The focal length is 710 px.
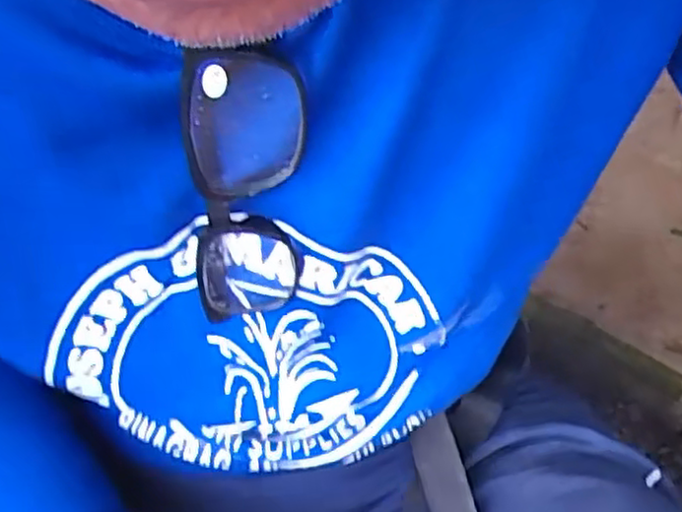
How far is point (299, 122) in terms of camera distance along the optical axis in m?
0.229

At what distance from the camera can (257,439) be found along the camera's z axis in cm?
35.9

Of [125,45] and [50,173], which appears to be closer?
[125,45]

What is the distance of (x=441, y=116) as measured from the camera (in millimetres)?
235

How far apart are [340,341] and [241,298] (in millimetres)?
55

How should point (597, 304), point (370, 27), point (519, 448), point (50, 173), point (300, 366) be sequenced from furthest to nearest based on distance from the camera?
1. point (597, 304)
2. point (519, 448)
3. point (300, 366)
4. point (50, 173)
5. point (370, 27)

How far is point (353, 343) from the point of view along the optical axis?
33.1 centimetres

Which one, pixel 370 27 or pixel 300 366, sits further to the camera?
pixel 300 366

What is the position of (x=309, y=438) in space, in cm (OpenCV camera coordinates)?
(-1.6, 9.5, 36.6)

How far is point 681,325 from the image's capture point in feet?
2.714

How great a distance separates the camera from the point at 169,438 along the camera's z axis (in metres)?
0.372

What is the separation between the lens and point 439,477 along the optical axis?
1.279 feet

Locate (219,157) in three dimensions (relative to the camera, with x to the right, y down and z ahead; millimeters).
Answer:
(-40, -32, 231)

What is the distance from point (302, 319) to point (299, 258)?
3.6 cm

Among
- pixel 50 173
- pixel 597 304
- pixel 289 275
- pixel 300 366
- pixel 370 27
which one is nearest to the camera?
pixel 370 27

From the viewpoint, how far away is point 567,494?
1.256 ft

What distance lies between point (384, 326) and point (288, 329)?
0.045 meters

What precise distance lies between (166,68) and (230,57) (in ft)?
0.071

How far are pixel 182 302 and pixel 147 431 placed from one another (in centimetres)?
10.3

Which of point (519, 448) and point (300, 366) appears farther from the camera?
point (519, 448)

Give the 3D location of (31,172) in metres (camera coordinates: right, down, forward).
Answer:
(-0.105, -0.028, 0.240)

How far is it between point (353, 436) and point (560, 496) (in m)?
0.119

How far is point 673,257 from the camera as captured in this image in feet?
2.952
